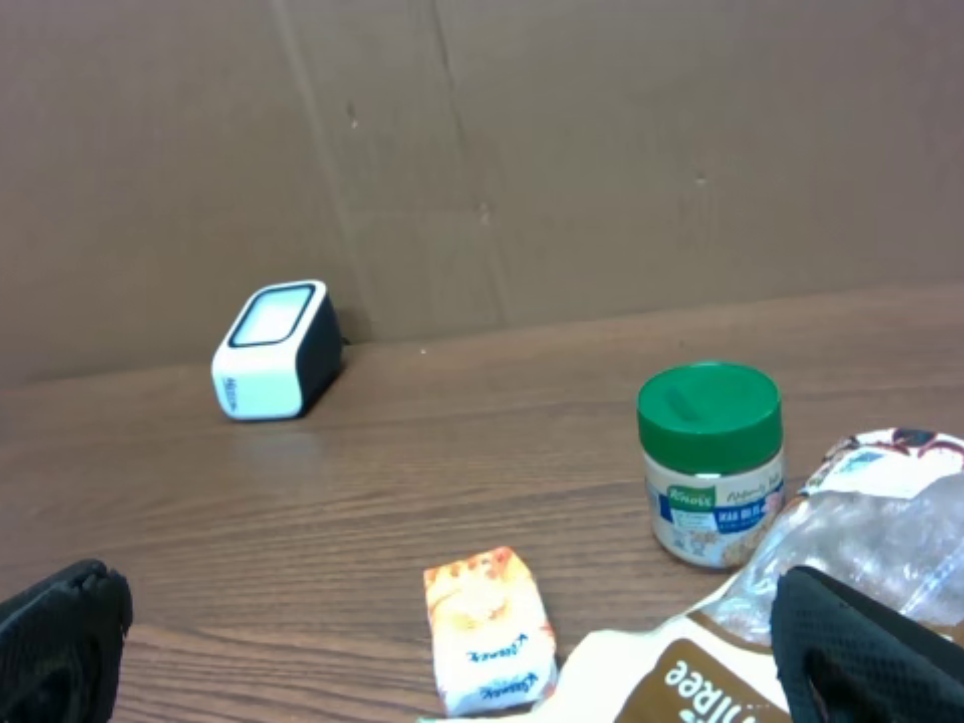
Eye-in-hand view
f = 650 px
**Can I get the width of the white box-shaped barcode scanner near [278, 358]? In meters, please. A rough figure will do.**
around 0.12 m

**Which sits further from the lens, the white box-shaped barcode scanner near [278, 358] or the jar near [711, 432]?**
the white box-shaped barcode scanner

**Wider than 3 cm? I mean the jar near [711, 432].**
yes

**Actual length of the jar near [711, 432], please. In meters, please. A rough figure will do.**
around 0.10 m

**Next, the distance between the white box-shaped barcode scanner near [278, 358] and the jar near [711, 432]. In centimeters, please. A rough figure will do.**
around 39 cm

